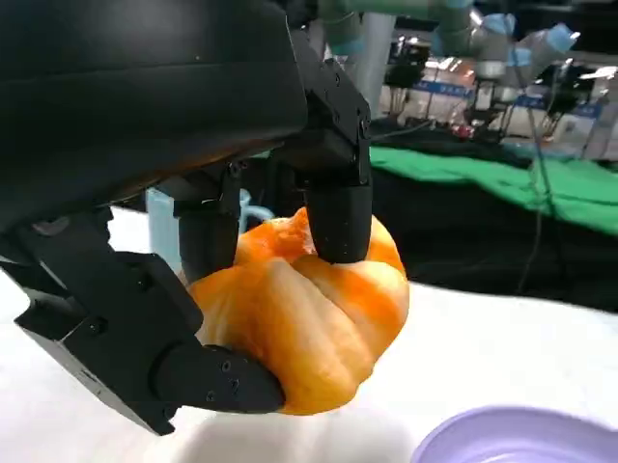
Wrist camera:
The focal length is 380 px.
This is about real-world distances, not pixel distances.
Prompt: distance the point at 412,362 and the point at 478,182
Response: A string stretched from the point at 412,362 to the point at 478,182 would measure 405 millimeters.

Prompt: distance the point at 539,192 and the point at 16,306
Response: A string stretched from the point at 539,192 to the point at 16,306 would measure 681 millimeters.

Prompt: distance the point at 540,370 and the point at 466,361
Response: A string stretched from the point at 540,370 to the point at 466,361 would measure 62 millimeters.

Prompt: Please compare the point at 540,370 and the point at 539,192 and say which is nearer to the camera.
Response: Between the point at 540,370 and the point at 539,192, the one more in the foreground is the point at 540,370.

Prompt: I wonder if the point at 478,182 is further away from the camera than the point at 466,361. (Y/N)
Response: Y.

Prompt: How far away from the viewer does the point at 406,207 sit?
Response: Relative to the camera, the point at 406,207 sits at a depth of 627 millimeters.

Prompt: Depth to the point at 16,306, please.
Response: The photo places the point at 16,306 at a depth of 285 millimeters.

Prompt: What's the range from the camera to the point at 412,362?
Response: From where the picture was taken, the point at 412,362 is about 296 millimeters away.

